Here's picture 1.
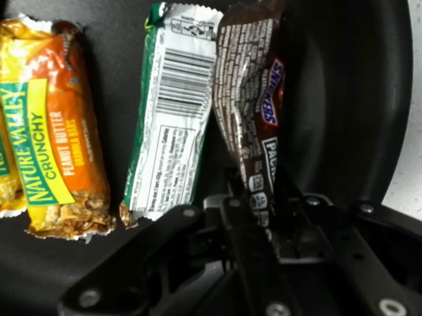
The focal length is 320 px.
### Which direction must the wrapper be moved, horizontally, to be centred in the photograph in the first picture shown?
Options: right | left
right

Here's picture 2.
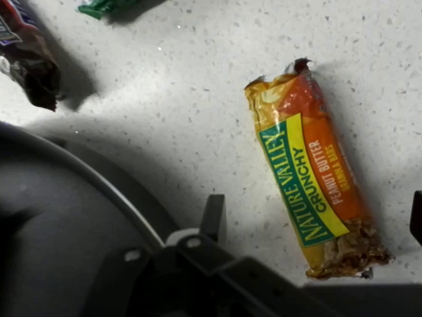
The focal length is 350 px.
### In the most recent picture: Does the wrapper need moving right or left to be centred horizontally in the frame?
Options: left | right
left

